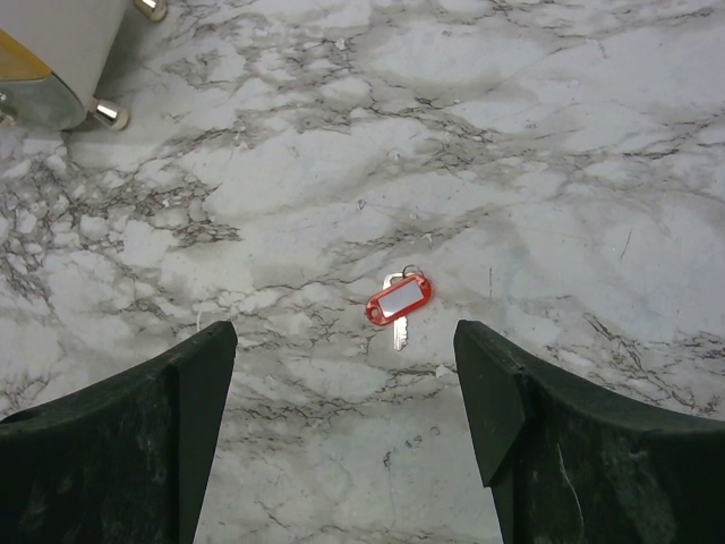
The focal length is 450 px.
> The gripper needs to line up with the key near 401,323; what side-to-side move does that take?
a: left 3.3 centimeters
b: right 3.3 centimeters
b
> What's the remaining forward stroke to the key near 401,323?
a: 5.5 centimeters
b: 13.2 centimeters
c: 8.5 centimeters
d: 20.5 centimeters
c
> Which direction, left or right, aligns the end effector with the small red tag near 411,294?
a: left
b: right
b
